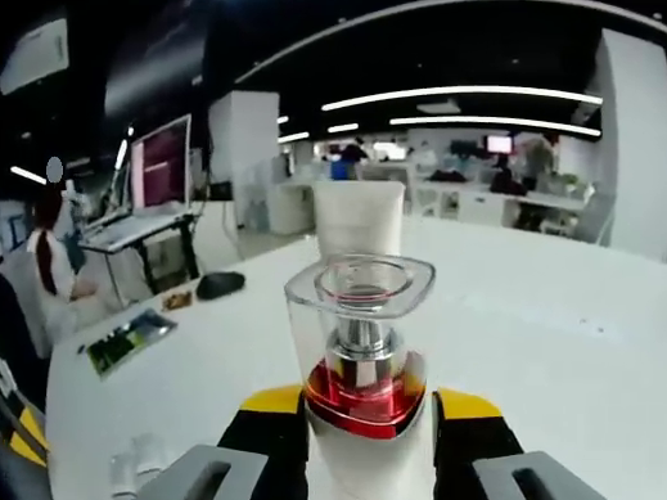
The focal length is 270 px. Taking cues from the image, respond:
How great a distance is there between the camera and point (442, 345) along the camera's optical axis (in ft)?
0.941

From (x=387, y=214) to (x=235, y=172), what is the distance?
428.2cm

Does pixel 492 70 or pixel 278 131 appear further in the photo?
pixel 278 131

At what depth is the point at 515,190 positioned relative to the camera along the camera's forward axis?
1.838 m

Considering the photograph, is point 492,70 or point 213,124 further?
point 213,124

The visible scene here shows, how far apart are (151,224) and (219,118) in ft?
13.907

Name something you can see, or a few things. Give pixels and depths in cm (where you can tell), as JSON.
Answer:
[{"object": "white pump bottle", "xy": [361, 386], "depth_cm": 7.3}, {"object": "seated person", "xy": [40, 252]}, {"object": "white tube", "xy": [356, 220], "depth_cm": 15.3}]

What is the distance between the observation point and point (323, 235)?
0.552ft

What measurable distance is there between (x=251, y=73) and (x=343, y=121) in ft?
6.482

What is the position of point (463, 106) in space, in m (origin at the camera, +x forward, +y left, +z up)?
(3.743, -2.076, 2.476)

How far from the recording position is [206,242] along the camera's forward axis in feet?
6.124

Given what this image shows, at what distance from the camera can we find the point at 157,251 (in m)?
2.102

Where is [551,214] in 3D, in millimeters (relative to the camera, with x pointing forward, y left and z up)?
(1809, -1885, 352)

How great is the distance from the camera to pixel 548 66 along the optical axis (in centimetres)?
210.0

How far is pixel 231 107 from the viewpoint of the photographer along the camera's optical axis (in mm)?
3692

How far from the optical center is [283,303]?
0.423m

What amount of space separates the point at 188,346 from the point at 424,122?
4845 millimetres

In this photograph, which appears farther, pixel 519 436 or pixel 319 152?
pixel 319 152
